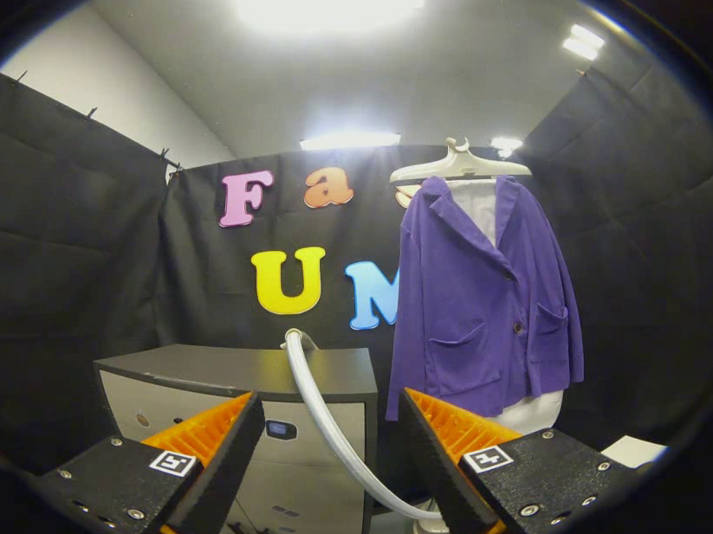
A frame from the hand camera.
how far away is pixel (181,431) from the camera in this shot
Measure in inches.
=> 3.2 in
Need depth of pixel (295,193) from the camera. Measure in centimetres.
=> 126.8 cm
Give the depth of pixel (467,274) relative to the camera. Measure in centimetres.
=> 55.1 cm
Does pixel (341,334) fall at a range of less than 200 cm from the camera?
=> yes
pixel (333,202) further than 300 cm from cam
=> no
